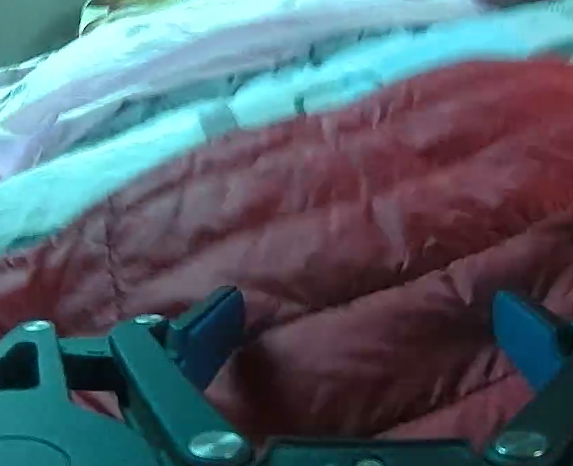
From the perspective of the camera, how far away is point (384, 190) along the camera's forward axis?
0.720 feet

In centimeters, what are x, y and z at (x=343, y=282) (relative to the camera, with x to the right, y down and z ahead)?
(2.1, 1.8, 19.1)

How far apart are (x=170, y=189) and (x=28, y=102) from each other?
313mm

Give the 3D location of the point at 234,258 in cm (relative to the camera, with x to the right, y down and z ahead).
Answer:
(-2.1, 1.0, 21.1)

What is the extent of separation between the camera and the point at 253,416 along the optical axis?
15.5 centimetres

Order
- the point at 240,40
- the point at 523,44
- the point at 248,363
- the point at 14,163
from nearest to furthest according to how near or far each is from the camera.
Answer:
1. the point at 248,363
2. the point at 523,44
3. the point at 14,163
4. the point at 240,40

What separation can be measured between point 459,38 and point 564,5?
13.0 cm

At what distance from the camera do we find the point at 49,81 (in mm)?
500

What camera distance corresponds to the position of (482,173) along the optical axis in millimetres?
212

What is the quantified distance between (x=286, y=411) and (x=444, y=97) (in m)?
0.18

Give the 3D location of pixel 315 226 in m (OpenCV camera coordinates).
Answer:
(0.012, -0.003, 0.212)

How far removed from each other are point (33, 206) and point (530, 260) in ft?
0.97

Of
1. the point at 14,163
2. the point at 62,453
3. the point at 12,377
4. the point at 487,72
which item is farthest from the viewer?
the point at 14,163

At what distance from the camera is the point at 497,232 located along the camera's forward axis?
0.19m

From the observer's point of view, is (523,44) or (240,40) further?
(240,40)

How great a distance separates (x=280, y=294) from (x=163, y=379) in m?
0.11

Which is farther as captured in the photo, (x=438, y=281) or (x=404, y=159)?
(x=404, y=159)

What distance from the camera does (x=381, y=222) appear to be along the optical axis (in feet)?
0.67

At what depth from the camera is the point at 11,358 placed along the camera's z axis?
3.50 inches

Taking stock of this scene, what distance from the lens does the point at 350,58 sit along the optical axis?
1.273 ft

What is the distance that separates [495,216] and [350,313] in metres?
0.07

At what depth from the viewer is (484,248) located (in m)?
0.19

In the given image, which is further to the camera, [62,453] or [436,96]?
[436,96]
